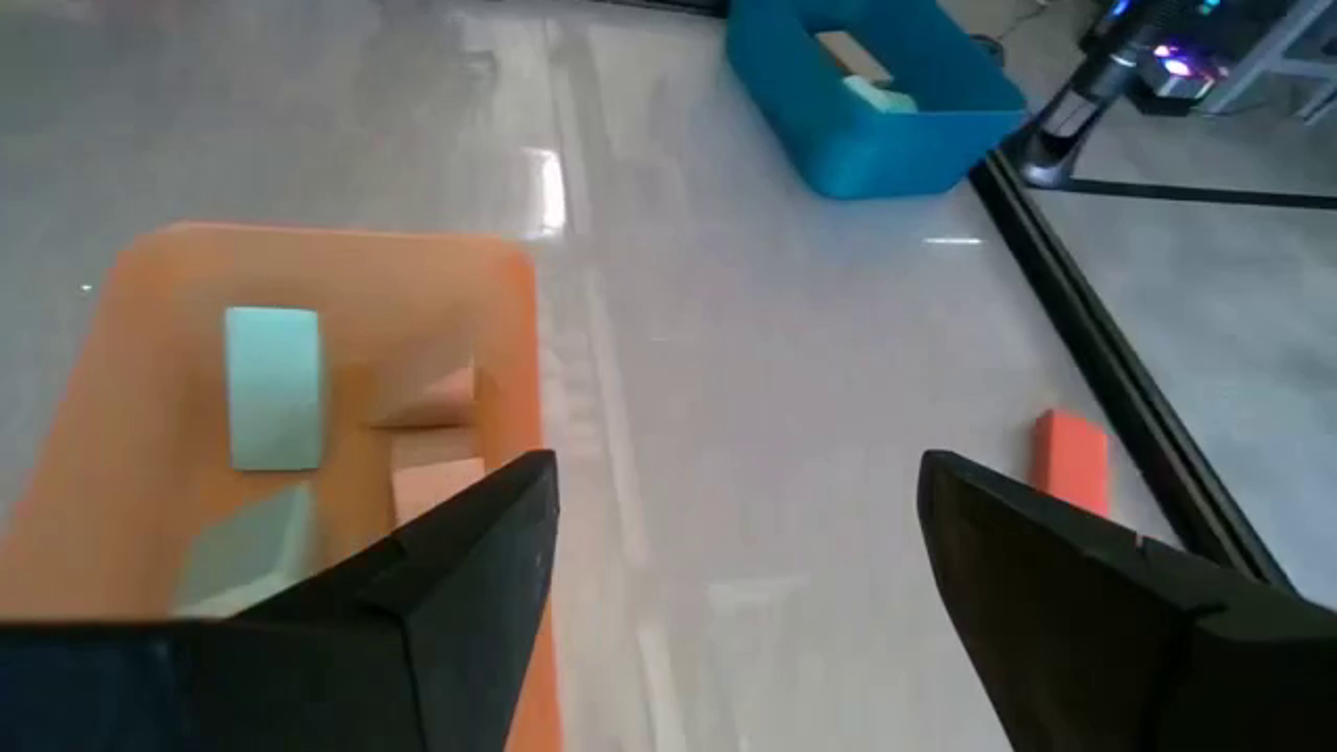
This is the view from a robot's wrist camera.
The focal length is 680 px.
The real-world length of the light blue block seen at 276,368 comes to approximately 5.7cm.
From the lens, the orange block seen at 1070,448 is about 32.0cm away.
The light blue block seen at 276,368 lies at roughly 23.8cm from the camera.
